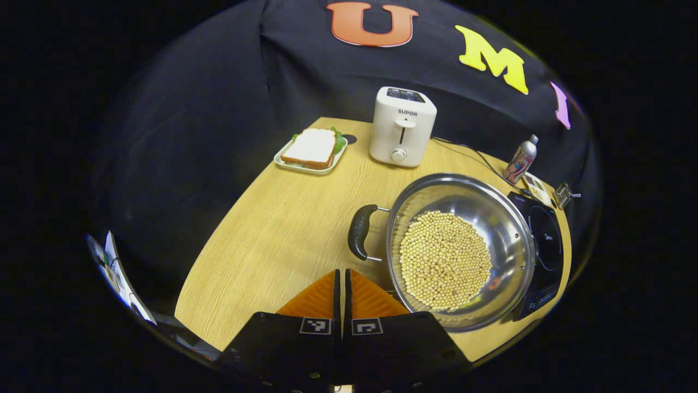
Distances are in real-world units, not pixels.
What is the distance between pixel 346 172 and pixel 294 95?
0.447 metres

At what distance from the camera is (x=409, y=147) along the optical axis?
309 mm

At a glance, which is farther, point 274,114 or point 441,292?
point 274,114

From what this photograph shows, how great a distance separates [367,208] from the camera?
0.205 meters

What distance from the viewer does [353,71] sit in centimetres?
41.7

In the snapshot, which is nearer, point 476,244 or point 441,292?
point 441,292

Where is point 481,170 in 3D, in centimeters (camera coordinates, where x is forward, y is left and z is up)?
(37.0, -36.6, 9.0)

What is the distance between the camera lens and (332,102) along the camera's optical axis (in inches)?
20.63

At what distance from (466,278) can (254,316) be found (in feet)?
0.893

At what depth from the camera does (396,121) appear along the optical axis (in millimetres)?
269

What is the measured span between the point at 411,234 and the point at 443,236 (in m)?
0.058

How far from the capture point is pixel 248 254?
0.214 meters

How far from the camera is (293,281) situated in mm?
195

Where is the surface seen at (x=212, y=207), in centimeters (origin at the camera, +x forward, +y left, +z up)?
(50.7, 50.3, -3.3)

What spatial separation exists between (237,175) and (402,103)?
586mm

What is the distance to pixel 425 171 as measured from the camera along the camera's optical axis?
35.5 cm

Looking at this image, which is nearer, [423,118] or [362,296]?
[362,296]

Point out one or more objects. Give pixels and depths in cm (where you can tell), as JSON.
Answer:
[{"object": "induction cooktop", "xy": [542, 239]}, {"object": "pot", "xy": [460, 251], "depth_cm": 22.9}, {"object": "tabletop", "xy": [261, 239], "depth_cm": 23.3}, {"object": "toaster", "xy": [402, 126], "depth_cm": 26.9}, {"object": "sandwich tray", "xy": [323, 171], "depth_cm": 31.5}]
